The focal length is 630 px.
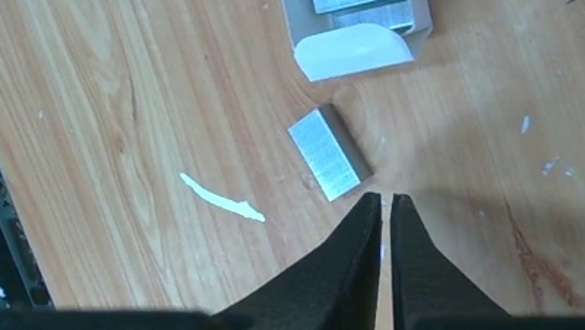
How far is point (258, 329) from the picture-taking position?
7.5cm

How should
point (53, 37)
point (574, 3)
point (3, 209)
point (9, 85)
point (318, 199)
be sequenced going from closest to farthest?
1. point (574, 3)
2. point (318, 199)
3. point (53, 37)
4. point (9, 85)
5. point (3, 209)

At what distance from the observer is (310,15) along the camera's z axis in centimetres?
15.1

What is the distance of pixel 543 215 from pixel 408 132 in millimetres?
38

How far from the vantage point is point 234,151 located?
191 mm

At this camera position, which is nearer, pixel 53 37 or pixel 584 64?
pixel 584 64

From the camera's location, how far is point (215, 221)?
204 millimetres

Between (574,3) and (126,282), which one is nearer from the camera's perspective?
(574,3)

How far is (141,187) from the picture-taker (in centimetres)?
22.1

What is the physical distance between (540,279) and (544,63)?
51 millimetres

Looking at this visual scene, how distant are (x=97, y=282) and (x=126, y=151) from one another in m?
0.059

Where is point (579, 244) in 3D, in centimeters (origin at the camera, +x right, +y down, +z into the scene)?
(6.4, 1.8, 13.4)

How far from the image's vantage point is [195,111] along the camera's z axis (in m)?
0.197

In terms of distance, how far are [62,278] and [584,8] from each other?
0.220 metres

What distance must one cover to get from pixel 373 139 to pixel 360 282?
0.239 feet

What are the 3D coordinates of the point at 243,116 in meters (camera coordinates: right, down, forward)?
(-0.013, -0.014, 0.186)

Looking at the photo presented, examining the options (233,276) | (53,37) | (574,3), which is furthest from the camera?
(53,37)

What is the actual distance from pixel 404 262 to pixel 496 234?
0.057 metres

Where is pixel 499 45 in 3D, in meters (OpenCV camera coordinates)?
(0.046, -0.026, 0.133)

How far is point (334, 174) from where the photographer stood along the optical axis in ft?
0.537

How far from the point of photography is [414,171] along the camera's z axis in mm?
155

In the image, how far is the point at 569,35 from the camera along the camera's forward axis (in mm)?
123

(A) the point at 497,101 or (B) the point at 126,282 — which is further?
(B) the point at 126,282
